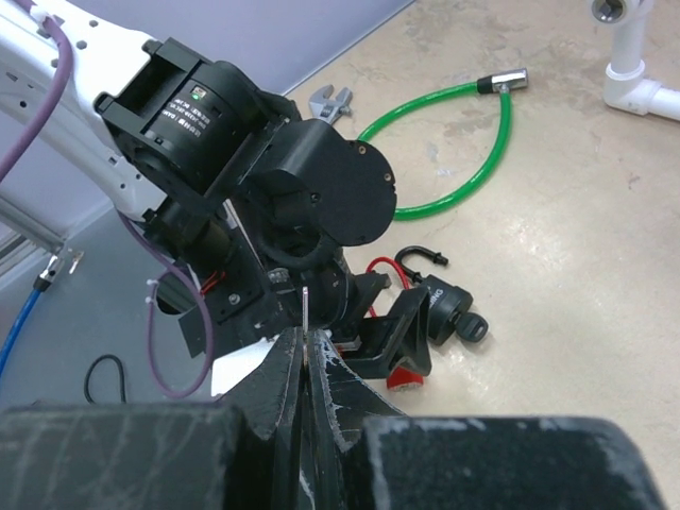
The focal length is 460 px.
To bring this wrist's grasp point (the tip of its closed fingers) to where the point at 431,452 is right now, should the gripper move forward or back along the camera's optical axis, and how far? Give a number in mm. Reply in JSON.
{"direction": "back", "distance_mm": 116}

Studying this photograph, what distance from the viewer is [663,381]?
1.237 ft

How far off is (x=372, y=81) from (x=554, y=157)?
0.300 m

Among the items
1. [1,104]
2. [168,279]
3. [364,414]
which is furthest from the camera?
[168,279]

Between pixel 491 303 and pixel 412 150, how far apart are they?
23.4 cm

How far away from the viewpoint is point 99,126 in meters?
0.256

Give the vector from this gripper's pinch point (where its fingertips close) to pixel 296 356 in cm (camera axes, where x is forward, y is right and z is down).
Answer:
(-3.6, 0.0, -0.4)

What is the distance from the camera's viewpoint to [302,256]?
29.8cm

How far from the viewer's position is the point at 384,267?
0.524m

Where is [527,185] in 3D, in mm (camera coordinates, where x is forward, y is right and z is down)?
(513, 202, -75)

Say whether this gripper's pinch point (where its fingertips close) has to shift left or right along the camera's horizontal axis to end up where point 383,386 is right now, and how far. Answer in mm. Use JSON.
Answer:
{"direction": "right", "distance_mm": 52}

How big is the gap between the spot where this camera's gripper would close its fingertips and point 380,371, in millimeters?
158

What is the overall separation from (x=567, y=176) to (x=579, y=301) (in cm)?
14.4

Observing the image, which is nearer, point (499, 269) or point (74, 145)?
point (74, 145)

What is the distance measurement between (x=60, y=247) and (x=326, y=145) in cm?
72.0

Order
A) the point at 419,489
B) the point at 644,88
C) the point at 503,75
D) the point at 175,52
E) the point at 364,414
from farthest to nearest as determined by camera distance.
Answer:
1. the point at 503,75
2. the point at 644,88
3. the point at 175,52
4. the point at 364,414
5. the point at 419,489

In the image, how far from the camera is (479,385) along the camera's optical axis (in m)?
0.424

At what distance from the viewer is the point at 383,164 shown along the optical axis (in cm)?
25.0

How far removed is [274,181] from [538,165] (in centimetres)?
38.1

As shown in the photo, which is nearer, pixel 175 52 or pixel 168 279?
pixel 175 52

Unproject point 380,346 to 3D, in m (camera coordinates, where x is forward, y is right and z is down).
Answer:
(0.302, 0.026, 0.060)

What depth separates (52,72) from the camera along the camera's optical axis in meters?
0.254

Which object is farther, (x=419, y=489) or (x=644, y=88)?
(x=644, y=88)

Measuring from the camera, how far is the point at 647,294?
1.358 feet

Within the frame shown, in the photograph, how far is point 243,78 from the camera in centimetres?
27.5

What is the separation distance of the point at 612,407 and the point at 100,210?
0.774 metres

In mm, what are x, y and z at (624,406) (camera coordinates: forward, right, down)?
(377, 226, 121)
